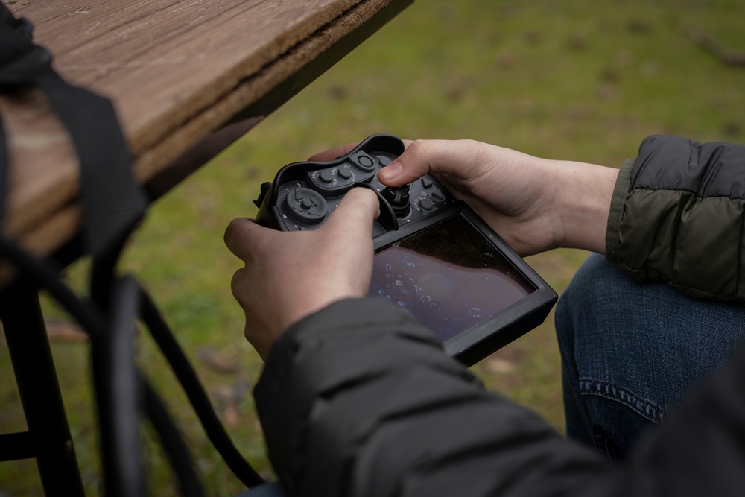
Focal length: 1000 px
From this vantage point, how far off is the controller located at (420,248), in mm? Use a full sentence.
The picture puts the controller located at (420,248) at a depth of 665 millimeters.

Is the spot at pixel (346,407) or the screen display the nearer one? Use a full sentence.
Of the screen display and the spot at pixel (346,407), the one nearer the lens is the spot at pixel (346,407).

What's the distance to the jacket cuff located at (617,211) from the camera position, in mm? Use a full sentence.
The jacket cuff located at (617,211) lies at roughly 693 millimeters from the camera.

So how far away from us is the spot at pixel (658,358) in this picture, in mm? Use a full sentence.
The estimated depth of the spot at pixel (658,358) from the camera is 649 millimeters.

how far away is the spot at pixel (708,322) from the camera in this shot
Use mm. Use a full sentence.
The picture puts the spot at pixel (708,322) at a depth of 649 millimeters.

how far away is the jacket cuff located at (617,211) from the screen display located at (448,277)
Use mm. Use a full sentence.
The distance of the screen display located at (448,277) from the jacket cuff located at (617,211) is about 134 millimeters.

